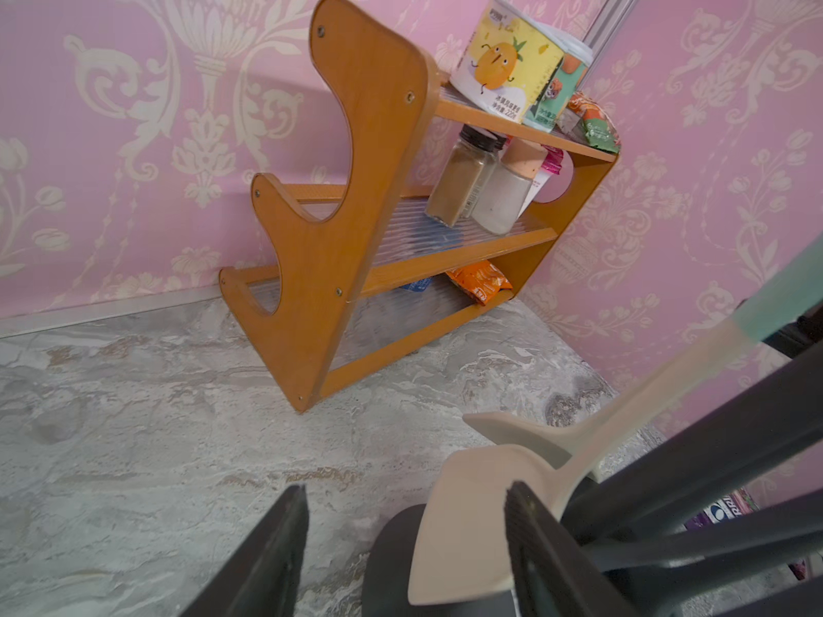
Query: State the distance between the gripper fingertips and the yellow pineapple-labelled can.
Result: 29cm.
